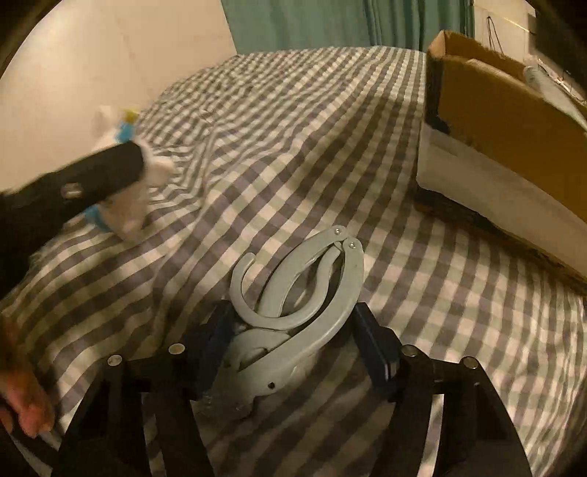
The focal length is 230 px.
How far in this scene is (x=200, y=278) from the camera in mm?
129

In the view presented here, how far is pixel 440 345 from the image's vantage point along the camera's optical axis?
0.287ft

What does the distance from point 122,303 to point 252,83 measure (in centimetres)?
37.2

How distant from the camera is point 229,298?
0.407 ft

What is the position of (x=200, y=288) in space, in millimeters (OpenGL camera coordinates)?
(-56, -25, -127)

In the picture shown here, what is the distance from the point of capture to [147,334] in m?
0.11

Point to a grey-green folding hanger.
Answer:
(296,304)

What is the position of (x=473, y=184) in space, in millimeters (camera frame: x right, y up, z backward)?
(96, 33, -89)

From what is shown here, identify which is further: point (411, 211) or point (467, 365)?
point (411, 211)

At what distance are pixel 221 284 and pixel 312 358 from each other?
67mm

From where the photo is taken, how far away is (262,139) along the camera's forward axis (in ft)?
0.63

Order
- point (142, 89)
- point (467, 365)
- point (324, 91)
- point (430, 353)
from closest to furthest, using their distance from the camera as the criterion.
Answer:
point (467, 365), point (430, 353), point (324, 91), point (142, 89)

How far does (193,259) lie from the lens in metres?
0.13

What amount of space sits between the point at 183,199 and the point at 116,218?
0.291 feet

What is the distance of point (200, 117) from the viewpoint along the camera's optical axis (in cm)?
25.8

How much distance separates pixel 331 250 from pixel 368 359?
69mm

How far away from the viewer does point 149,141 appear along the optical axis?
23.1 cm

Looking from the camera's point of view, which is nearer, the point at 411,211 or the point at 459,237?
the point at 459,237
